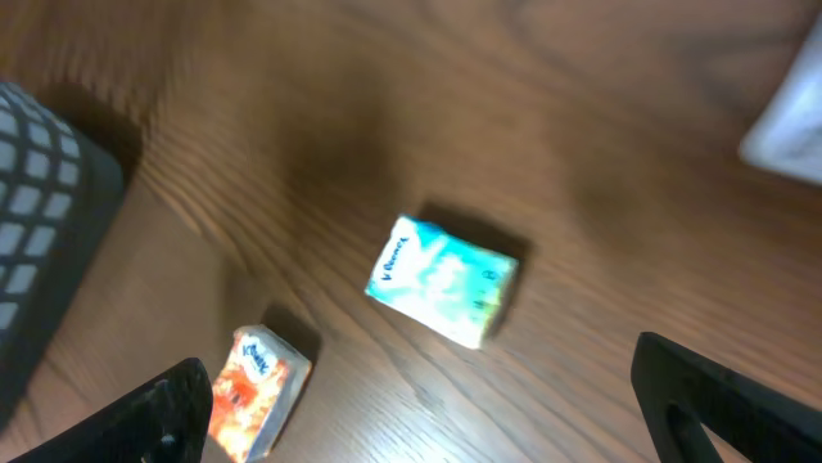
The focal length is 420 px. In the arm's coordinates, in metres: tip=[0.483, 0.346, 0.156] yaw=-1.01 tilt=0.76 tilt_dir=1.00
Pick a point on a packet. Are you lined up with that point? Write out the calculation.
Packet: pixel (441, 278)
Going straight down, the gripper lands at: (510, 353)
Error right in the picture ≈ -0.029 m
Error up in the picture ≈ 0.041 m
Picture right, in the arm's axes = (cos(yaw), sin(yaw)) = (cos(-1.01), sin(-1.01)) = (0.532, -0.847)
Picture up, in the arm's axes = (-sin(yaw), cos(yaw)) = (0.847, 0.532)
Move = error right × picture right + error up × picture up = -0.029 × (0.532, -0.847) + 0.041 × (0.847, 0.532) = (0.019, 0.046) m
New position = tip + move = (0.483, 0.346) + (0.019, 0.046) = (0.502, 0.392) m
Length of the move = √(0.019² + 0.046²) = 0.050 m
Lined up (within 0.02 m)? 0.050 ≥ 0.02, so no
